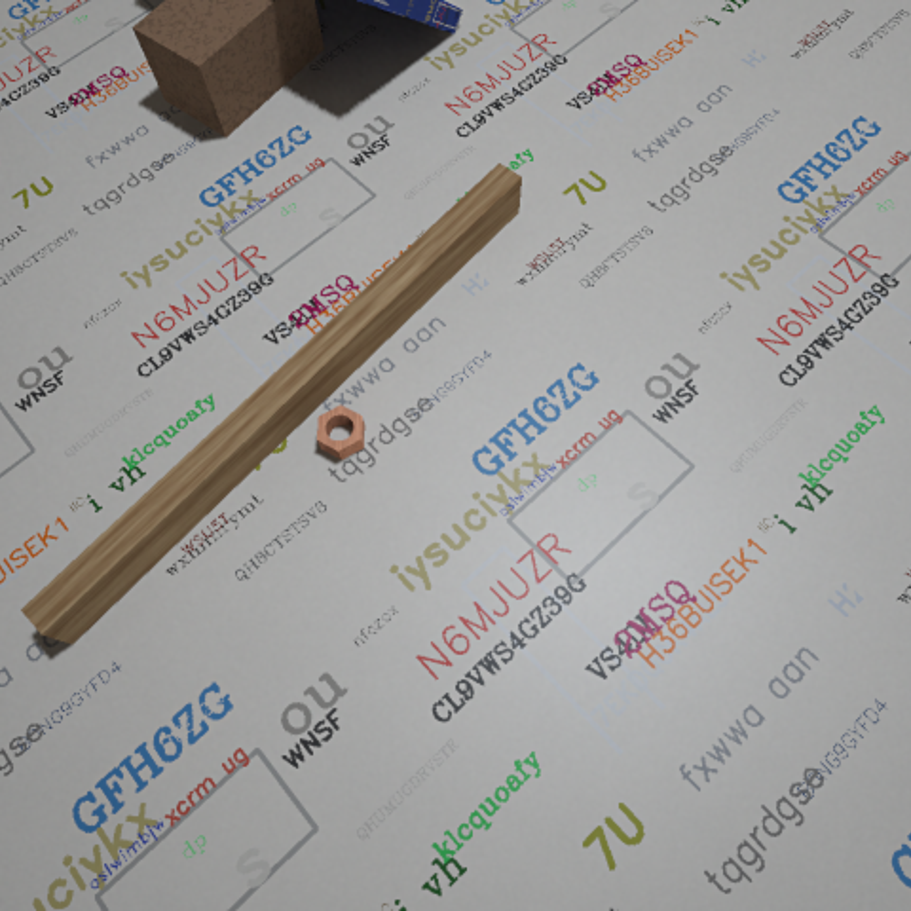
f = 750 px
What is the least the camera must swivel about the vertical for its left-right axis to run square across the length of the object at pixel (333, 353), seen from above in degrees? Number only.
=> 43
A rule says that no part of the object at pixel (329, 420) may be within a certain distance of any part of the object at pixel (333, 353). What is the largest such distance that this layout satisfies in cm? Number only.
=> 0.7
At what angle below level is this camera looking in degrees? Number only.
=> 67
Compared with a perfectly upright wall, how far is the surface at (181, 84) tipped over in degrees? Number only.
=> 0
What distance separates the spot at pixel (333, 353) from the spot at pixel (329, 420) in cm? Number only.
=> 2.4
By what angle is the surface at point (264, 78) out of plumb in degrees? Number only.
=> 0
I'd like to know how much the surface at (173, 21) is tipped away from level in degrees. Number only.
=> 0
